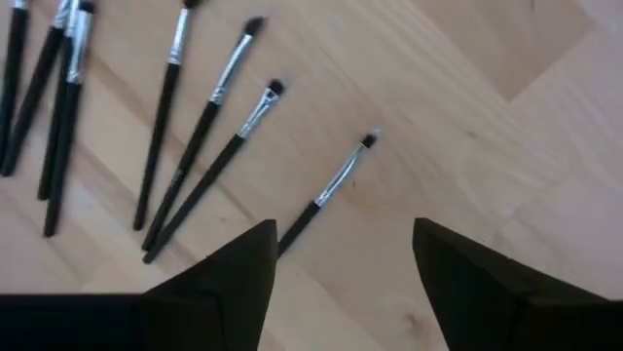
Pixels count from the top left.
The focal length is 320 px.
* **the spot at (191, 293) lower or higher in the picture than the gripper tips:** lower
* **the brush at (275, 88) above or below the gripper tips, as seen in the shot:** above
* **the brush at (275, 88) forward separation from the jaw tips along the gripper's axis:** 8.3 cm
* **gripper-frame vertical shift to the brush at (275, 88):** 4.0 cm up
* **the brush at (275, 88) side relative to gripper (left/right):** left
